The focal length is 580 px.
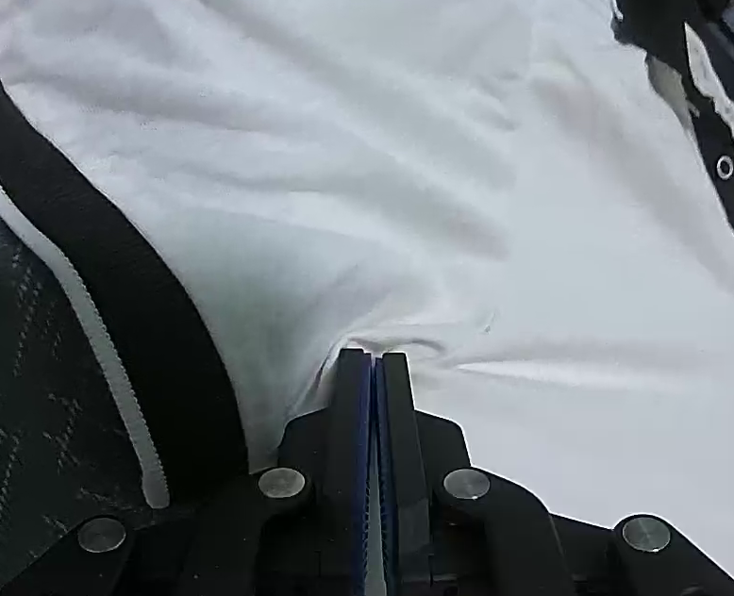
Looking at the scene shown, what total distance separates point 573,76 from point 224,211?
0.406ft

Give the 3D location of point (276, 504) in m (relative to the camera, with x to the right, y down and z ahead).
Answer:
(-0.012, 0.028, 0.073)

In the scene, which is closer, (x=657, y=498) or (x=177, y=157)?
(x=177, y=157)

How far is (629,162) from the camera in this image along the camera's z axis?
0.595 feet

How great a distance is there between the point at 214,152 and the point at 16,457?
7.0 centimetres

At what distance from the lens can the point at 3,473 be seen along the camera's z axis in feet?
0.288

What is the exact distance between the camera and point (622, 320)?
0.173m

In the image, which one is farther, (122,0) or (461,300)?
(461,300)

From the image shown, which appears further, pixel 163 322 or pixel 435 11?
pixel 435 11

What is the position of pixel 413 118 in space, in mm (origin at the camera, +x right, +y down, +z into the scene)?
(11, -42, 131)

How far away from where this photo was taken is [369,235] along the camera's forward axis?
12.0 cm

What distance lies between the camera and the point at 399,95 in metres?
0.129

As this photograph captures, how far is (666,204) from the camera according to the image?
19.4 cm

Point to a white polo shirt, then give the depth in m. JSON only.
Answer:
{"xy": [414, 172], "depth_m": 0.129}

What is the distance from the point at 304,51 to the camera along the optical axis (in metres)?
0.114

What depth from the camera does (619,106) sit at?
0.175 metres

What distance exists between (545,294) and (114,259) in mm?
110

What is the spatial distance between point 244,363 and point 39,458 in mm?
44
